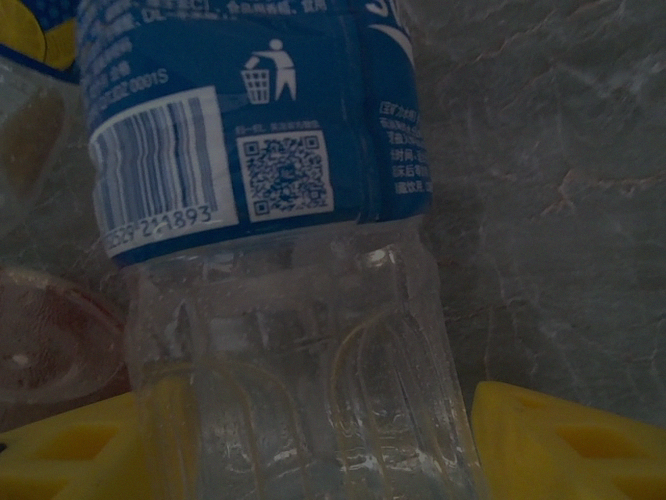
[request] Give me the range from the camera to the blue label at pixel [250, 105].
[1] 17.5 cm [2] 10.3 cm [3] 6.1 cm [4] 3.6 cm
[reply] [3] 6.1 cm
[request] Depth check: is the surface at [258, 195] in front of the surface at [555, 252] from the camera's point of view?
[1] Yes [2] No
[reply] [1] Yes
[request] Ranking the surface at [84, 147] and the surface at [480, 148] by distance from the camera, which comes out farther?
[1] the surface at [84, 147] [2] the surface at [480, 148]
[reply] [1] the surface at [84, 147]
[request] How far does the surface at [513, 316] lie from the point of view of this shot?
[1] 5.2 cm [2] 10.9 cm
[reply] [2] 10.9 cm
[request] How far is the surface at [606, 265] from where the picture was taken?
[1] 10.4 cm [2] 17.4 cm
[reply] [1] 10.4 cm
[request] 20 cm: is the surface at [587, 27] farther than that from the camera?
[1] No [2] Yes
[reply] [1] No
